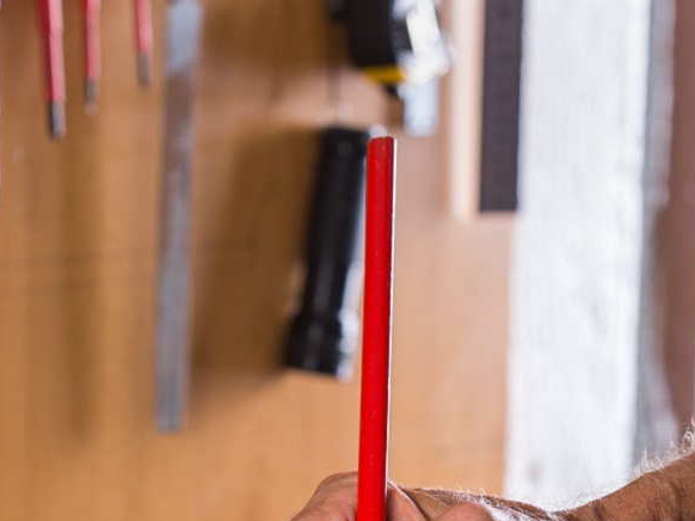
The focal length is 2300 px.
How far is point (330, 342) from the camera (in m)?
1.07
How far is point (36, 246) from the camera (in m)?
0.99
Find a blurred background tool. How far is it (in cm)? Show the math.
Position in the image: (332, 258)
Endpoints: (320, 371), (346, 127)
Span in pixels = sqrt((346 - 320)**2 + (371 - 127)**2) = 245 px
Actual span ~ 11.4 cm
Distance from the camera = focal length * actual span / span in pixels = 2300 * 11.4 / 245 = 107.0 cm
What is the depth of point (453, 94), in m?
1.17
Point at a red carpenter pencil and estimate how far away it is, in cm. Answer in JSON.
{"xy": [371, 429], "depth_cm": 63.5}
